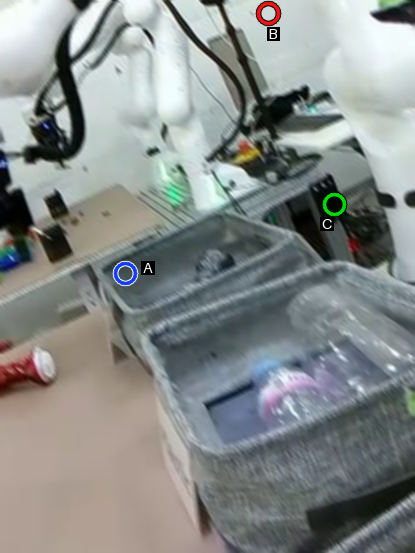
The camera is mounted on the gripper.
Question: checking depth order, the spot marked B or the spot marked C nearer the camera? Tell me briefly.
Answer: the spot marked C

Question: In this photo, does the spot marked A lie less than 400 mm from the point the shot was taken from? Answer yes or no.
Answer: No.

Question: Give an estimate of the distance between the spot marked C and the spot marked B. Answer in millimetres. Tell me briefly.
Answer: Roughly 1851 mm in a straight line.

